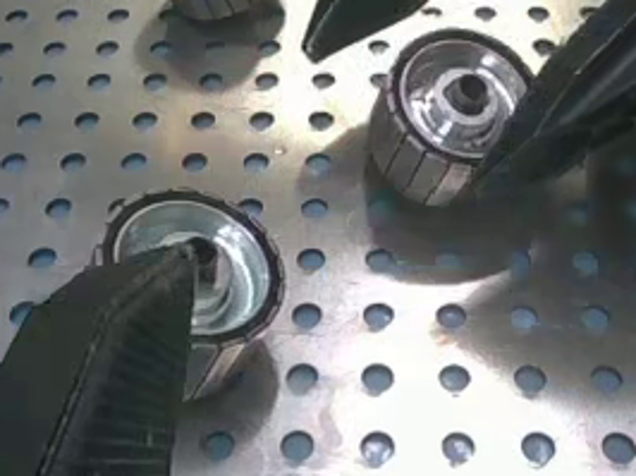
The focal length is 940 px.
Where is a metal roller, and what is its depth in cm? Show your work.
Pixel: (455, 87)
Endpoints: (392, 185), (485, 37)
Size in the image = sqrt((485 - 392)^2 + (185 - 37)^2) = 175 px
Actual size ≈ 3.9 cm
Distance = focal length * actual size / size in the image = 940 * 3.9 / 175 = 20.9 cm
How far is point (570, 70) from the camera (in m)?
0.178
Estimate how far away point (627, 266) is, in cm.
20.4
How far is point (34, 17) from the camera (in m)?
0.268
